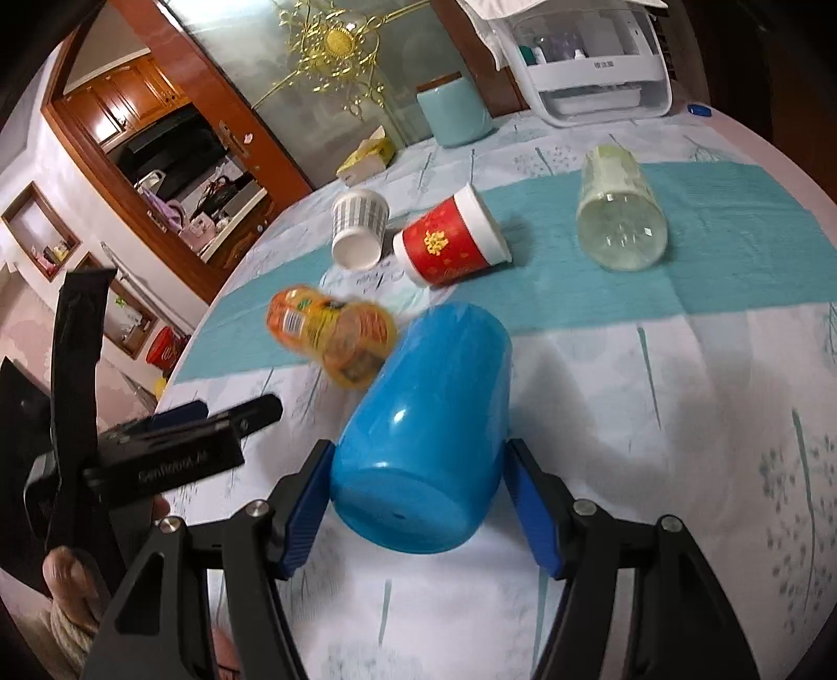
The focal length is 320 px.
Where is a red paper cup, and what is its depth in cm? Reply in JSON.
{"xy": [457, 239], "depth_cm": 21.3}
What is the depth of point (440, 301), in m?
0.256
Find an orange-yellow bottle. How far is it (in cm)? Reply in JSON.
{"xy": [353, 336], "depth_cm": 21.0}
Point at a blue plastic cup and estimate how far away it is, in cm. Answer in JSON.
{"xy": [417, 468], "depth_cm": 8.4}
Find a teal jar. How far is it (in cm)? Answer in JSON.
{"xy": [451, 104], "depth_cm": 40.8}
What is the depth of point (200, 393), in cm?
39.2
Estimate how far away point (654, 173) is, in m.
0.227
